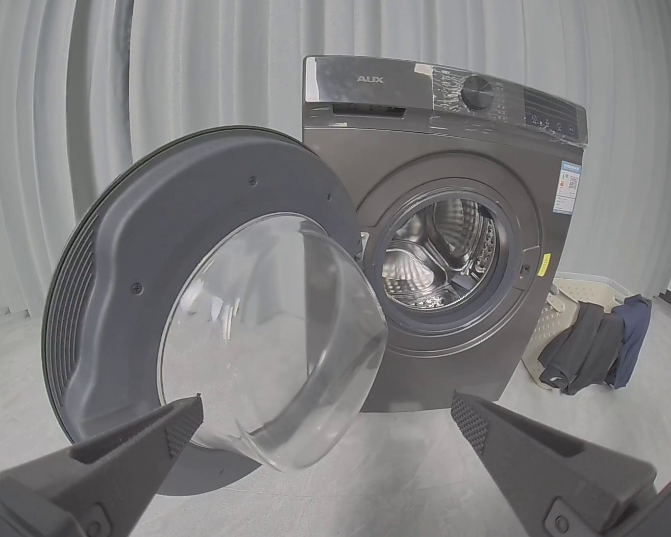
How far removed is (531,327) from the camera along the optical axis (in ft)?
1.922

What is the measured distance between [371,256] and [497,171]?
290 millimetres

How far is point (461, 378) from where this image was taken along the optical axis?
0.644 metres

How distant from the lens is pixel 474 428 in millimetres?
84

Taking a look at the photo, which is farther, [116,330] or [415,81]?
[415,81]

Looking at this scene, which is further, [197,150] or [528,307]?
[528,307]

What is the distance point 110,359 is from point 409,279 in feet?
2.518

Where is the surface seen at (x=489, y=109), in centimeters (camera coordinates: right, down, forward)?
(27.1, -27.4, 38.3)

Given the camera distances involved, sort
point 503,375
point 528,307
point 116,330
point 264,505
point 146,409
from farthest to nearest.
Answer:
point 503,375 → point 528,307 → point 264,505 → point 146,409 → point 116,330

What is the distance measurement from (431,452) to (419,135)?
2.394 ft

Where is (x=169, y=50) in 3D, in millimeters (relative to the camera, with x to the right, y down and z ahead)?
(-601, -811, 694)

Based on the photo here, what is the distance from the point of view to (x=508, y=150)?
1.363 feet

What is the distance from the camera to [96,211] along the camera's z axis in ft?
0.439

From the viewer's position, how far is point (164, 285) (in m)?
0.169

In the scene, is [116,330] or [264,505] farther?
[264,505]

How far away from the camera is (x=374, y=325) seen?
344 millimetres

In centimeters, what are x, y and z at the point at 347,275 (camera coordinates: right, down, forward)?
(1.5, 0.9, 32.3)

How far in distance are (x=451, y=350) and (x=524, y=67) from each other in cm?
105.9

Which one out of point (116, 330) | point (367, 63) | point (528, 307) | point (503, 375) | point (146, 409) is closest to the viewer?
point (116, 330)

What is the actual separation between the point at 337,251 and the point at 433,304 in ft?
1.451

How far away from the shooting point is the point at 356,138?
0.413 m

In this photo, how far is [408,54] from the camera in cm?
75.6

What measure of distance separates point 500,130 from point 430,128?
13.7cm
